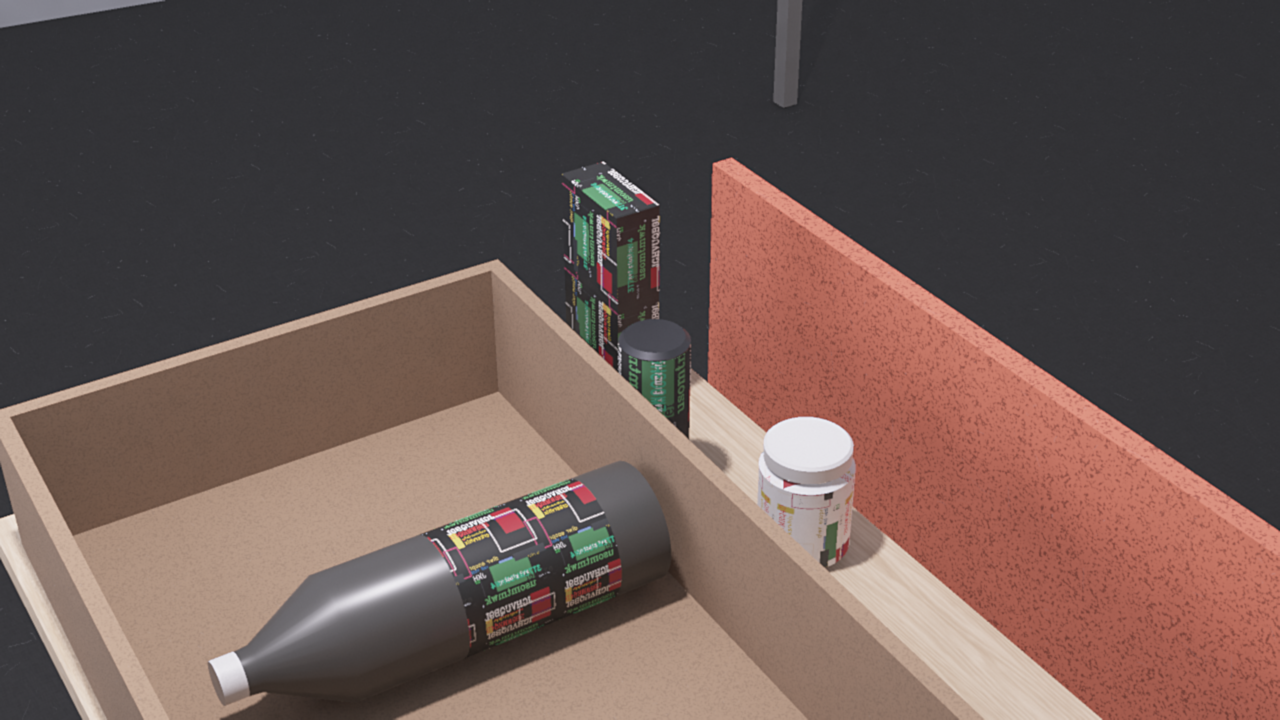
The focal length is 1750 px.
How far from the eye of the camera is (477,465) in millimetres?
1359

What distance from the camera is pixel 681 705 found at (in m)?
1.144

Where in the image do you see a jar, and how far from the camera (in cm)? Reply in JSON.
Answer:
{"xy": [809, 484], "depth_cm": 121.3}

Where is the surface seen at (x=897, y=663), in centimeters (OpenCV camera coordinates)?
(14.9, 17.6, 101.3)

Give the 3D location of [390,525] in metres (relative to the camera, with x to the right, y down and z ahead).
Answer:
(-0.186, 0.123, 1.298)

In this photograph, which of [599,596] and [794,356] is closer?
[599,596]

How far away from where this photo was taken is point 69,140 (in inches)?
129.09

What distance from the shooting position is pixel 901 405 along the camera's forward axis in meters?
1.411

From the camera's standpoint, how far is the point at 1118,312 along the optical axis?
276.9 cm

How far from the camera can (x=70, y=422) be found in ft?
4.075

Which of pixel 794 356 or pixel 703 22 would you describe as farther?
pixel 703 22

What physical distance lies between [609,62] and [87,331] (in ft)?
4.207

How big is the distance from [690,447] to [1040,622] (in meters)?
0.346

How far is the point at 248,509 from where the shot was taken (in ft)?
4.313

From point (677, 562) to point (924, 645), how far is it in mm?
181

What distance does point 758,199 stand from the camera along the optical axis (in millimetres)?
1501

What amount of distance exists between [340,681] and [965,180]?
223.8 centimetres
